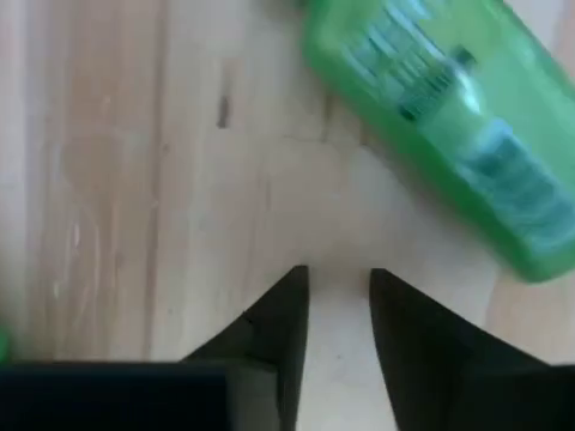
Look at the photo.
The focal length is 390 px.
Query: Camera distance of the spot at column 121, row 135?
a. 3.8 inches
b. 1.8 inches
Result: a.
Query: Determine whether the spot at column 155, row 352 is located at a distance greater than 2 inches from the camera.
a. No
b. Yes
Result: b.
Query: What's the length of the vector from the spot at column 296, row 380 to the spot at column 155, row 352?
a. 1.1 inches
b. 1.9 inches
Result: b.
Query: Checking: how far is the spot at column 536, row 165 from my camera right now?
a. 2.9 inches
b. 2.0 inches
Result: a.
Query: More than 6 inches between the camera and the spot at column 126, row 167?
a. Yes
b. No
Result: b.
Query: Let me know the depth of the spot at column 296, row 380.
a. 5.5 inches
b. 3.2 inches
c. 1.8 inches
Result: b.
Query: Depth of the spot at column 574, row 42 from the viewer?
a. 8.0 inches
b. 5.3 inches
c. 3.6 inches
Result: c.
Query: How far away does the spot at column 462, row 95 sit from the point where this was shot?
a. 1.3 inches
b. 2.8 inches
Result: b.
